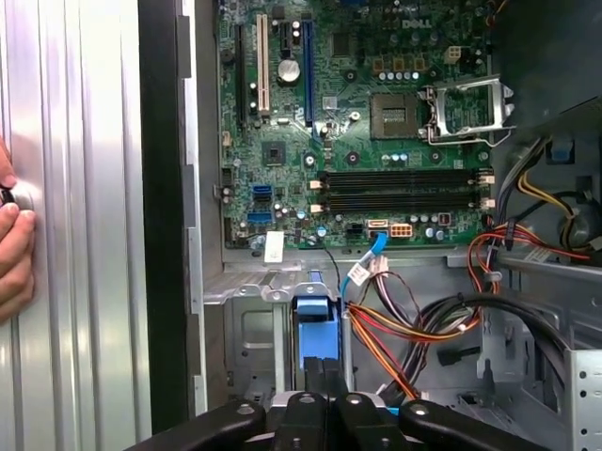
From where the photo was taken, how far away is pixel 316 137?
1.110 feet

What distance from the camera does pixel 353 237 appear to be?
0.340m

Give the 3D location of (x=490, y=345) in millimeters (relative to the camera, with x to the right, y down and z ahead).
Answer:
(153, 93, 297)

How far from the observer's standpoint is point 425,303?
0.352 metres

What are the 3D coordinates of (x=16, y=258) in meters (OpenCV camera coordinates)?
(-0.262, 0.026, 0.338)

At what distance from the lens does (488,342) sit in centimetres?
29.7

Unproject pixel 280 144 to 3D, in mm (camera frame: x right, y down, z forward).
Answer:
(-18, -79, 340)

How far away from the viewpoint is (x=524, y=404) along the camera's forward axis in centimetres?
29.6

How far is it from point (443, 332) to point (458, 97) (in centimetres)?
21.0

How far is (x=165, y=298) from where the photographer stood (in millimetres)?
185

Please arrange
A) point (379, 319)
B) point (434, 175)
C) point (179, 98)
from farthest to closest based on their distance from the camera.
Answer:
point (434, 175)
point (379, 319)
point (179, 98)

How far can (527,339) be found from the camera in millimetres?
343

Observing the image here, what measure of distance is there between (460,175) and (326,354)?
0.218 m

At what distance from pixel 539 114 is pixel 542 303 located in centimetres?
14.3

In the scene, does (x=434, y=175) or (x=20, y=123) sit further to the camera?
(x=20, y=123)

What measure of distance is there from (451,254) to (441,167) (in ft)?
0.266

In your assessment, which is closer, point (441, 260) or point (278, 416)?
point (278, 416)

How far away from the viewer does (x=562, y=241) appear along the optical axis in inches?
12.65

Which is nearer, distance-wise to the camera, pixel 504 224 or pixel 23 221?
pixel 504 224

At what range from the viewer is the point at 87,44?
0.360 metres

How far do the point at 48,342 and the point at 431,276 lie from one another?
380 millimetres

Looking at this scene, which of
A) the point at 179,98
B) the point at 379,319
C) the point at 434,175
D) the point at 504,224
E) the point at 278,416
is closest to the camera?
the point at 278,416

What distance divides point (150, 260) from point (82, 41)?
0.982ft
